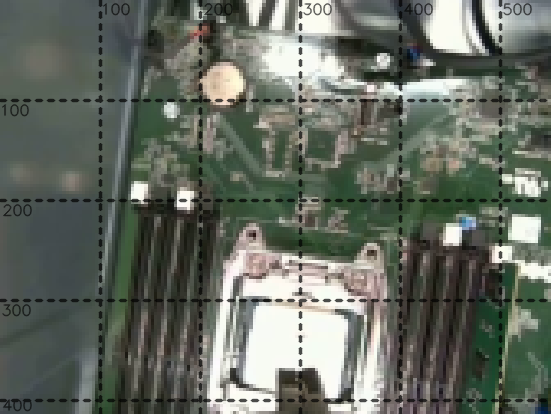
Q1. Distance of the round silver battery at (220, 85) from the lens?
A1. around 20.0 centimetres

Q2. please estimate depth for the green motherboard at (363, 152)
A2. around 20.3 centimetres

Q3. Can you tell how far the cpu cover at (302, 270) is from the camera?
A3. around 20.0 centimetres

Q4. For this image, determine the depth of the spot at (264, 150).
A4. around 20.6 centimetres

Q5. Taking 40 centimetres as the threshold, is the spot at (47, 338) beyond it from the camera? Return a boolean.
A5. false

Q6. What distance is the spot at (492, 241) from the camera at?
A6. around 19.9 centimetres

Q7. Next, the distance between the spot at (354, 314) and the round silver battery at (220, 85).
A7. around 12.0 centimetres

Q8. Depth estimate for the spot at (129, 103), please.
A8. around 20.3 centimetres

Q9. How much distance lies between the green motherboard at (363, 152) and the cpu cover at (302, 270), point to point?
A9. around 6.0 centimetres

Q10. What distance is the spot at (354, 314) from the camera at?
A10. around 19.9 centimetres

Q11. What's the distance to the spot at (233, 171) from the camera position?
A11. around 20.7 centimetres

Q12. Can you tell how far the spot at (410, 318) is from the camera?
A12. around 20.0 centimetres

